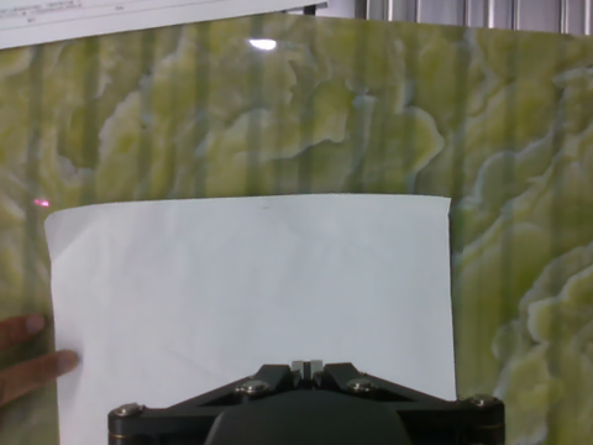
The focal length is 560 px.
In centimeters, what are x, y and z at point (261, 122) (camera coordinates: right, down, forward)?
(-2.7, -7.6, 42.5)

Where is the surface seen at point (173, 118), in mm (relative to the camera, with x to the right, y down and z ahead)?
(-92, -78, 422)

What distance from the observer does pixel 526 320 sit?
0.434 m

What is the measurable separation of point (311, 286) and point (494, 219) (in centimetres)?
15.3

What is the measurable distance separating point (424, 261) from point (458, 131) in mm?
105

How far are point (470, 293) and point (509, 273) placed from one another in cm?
3.5

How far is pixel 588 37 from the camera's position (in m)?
0.436

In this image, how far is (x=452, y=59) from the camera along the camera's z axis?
432 millimetres

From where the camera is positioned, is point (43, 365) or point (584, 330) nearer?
point (43, 365)

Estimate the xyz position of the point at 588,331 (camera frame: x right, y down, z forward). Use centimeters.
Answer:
(23.1, 8.7, 43.6)

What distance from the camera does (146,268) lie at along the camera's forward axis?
16.48 inches

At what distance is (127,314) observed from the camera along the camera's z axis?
1.371 ft

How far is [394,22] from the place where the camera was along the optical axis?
43.0 centimetres

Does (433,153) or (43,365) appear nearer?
(43,365)

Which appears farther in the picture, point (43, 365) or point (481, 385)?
point (481, 385)

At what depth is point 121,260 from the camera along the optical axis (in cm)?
41.8

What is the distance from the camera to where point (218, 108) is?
424mm

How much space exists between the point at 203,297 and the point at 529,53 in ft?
1.037

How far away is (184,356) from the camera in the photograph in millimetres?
419

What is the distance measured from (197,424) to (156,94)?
0.345m

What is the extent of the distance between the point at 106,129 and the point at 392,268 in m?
0.238
